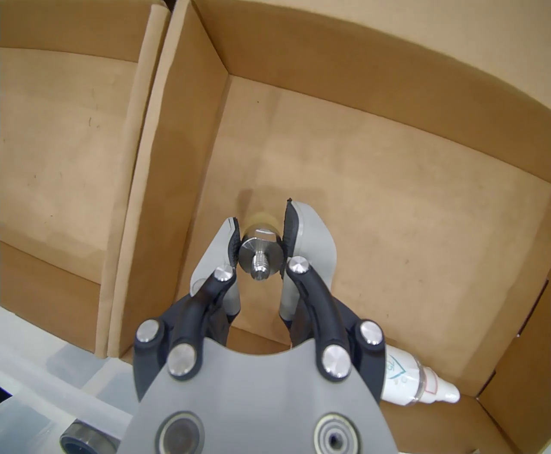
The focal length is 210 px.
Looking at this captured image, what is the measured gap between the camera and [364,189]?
0.496 ft

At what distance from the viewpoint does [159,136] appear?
10.4cm

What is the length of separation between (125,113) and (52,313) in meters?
0.165

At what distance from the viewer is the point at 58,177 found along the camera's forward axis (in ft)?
0.573

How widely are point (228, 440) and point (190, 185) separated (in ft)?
0.450

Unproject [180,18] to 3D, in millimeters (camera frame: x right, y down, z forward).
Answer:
(-42, -94, 89)

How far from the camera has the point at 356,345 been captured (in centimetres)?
6.7

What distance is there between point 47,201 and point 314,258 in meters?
0.247

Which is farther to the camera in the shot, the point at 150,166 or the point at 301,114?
the point at 301,114

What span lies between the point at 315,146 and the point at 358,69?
5.5 cm

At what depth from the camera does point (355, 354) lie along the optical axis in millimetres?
66

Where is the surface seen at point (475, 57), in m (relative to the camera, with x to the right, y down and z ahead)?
(0.088, -0.069, 0.077)

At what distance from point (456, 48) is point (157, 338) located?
16.3 cm

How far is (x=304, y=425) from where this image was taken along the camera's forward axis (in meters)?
0.045

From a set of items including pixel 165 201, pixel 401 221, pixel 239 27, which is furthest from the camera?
pixel 401 221

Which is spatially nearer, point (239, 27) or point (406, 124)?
point (239, 27)

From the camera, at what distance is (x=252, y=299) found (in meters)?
0.173

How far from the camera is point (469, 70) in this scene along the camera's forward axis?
79 millimetres

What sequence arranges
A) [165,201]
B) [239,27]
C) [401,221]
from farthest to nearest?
[401,221] → [165,201] → [239,27]

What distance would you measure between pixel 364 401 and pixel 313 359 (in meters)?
0.016

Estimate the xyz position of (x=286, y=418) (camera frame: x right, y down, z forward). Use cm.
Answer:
(0.4, 4.8, 4.7)

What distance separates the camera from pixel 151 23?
8.6cm

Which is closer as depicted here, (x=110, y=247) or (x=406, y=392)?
(x=110, y=247)
